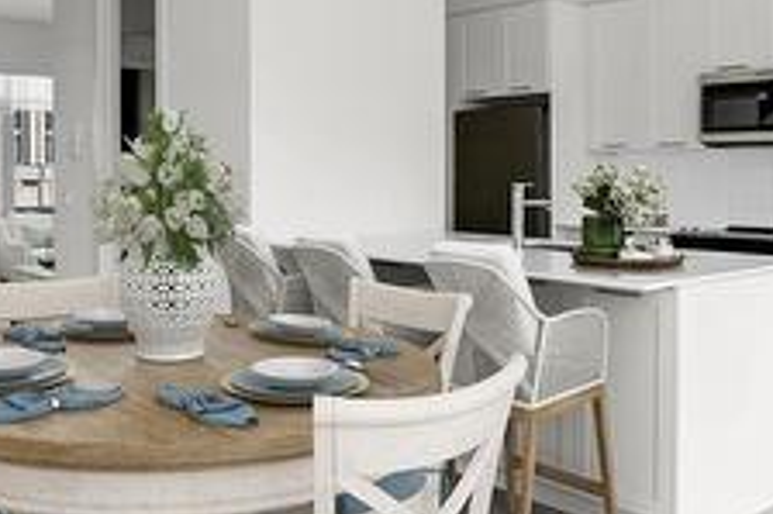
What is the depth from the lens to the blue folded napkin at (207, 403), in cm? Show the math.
Opposite edges: (157, 390), (258, 420)
Real size parallel to the image plane ≈ 16.7 cm
Apparent size = sqrt((258 - 157)^2 + (420 - 390)^2) = 105 px
Focal length ≈ 1060 px
Distance = focal length * real size / apparent size = 1060 * 16.7 / 105 = 168.6 cm
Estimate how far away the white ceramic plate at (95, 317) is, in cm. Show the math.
Opposite edges: (72, 316), (125, 317)
Real size parallel to the image plane ≈ 12.2 cm
Apparent size = sqrt((125 - 72)^2 + (317 - 316)^2) = 53 px
Distance = focal length * real size / apparent size = 1060 * 12.2 / 53 = 244.0 cm
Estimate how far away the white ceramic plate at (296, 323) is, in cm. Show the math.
Opposite edges: (267, 320), (331, 326)
Real size parallel to the image plane ≈ 14.6 cm
Apparent size = sqrt((331 - 267)^2 + (326 - 320)^2) = 64 px
Distance = focal length * real size / apparent size = 1060 * 14.6 / 64 = 241.8 cm
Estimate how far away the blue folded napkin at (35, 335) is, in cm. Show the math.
Opposite edges: (6, 329), (65, 343)
Real size parallel to the image plane ≈ 13.1 cm
Apparent size = sqrt((65 - 6)^2 + (343 - 329)^2) = 61 px
Distance = focal length * real size / apparent size = 1060 * 13.1 / 61 = 227.6 cm
